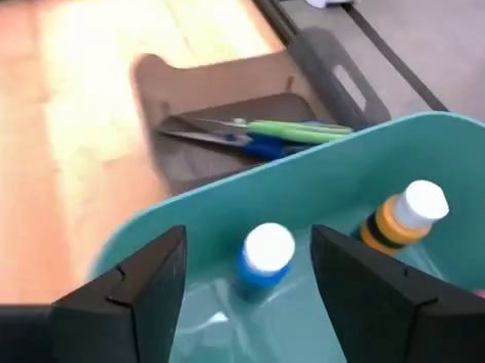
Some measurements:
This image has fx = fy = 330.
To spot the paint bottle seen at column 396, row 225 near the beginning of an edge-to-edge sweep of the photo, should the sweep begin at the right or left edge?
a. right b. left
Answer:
a. right
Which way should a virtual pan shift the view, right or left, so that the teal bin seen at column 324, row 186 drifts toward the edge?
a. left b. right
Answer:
a. left
